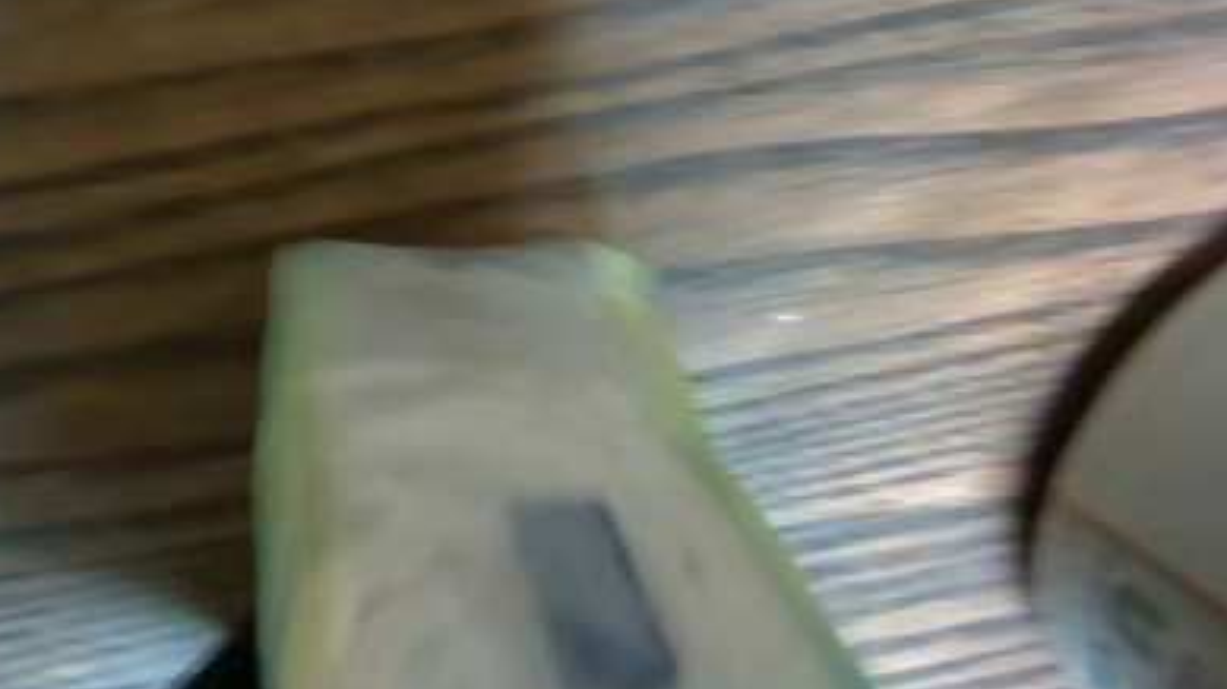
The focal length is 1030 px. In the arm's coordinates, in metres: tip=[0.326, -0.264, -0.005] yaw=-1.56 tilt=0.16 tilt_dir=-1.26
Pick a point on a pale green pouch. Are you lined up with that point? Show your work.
Pale green pouch: pixel (561, 677)
Going straight down, the gripper lands at: (461, 622)
Gap right in the picture ~ 0.000 m
Gap up in the picture ~ 0.025 m, after correcting for the viewing angle (in raw pixels, the point is below the landing spot)
Picture right, in the arm's axes = (cos(yaw), sin(yaw)) = (cos(-1.56), sin(-1.56)) = (0.011, -1.000)
Picture up, in the arm's axes = (-sin(yaw), cos(yaw)) = (1.000, 0.011)
Move = gap right * picture right + gap up * picture up = 0.000 * (0.011, -1.000) + 0.025 * (1.000, 0.011) = (0.025, 0.000) m
Target = tip + move = (0.326, -0.264) + (0.025, 0.000) = (0.351, -0.264) m
Distance to move = sqrt(0.025**2 + 0.000**2) = 0.025 m
Lined up (within 0.02 m)? 0.025 >= 0.02, so no
